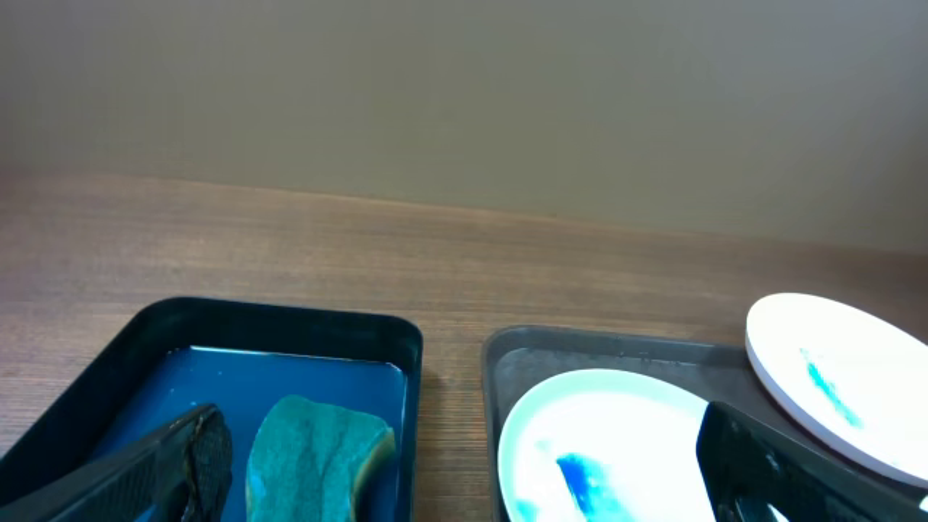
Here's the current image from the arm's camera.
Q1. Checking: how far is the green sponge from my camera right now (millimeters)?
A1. 245 mm

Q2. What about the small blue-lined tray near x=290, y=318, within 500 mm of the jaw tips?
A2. yes

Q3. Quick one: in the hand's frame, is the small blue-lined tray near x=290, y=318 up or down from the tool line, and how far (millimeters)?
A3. 107 mm down

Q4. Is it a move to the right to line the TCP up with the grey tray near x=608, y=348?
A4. yes

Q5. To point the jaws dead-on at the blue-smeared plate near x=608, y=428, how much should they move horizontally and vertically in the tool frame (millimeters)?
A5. 98 mm right and 171 mm down

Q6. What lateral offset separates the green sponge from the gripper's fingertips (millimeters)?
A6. 76 mm left

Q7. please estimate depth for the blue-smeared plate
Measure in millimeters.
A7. 321 mm

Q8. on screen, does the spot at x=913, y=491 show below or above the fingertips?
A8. below

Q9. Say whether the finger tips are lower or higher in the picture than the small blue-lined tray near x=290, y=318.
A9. lower

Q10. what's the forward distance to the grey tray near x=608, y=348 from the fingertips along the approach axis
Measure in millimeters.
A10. 252 mm

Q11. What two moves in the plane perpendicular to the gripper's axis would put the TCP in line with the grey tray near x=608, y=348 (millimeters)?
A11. 120 mm right and 167 mm down

